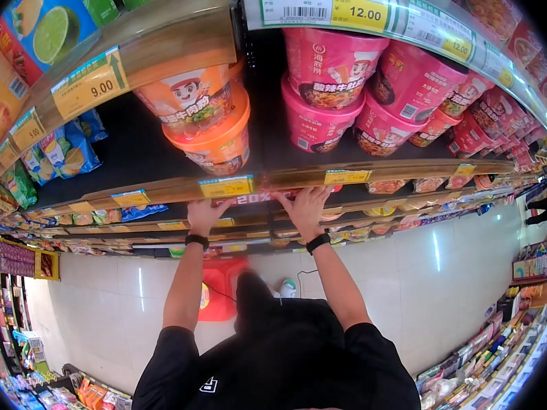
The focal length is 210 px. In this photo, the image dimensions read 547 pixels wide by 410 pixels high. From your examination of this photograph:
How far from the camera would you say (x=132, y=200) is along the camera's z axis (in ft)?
1.102

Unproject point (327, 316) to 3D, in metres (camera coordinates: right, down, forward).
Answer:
(0.164, 0.329, 0.545)

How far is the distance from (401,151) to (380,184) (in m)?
0.188

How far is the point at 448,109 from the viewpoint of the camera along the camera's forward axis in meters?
0.219

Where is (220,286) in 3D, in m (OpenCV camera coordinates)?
(-0.253, 0.400, 0.950)

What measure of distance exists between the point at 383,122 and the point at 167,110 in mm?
268

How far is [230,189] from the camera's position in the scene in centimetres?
34.2

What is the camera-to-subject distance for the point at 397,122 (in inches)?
9.23

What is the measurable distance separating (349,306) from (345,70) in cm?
43.1

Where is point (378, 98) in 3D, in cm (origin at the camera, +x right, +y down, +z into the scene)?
(14.2, -14.0, 22.8)

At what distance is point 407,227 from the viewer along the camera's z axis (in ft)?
4.179

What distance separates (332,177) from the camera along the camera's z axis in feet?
1.117

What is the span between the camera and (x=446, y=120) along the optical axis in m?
0.245

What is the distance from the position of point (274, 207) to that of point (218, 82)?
428mm

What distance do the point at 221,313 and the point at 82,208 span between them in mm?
813

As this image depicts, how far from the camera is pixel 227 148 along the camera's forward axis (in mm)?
248

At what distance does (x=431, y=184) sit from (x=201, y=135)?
67.9cm

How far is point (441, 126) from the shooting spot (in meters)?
0.258
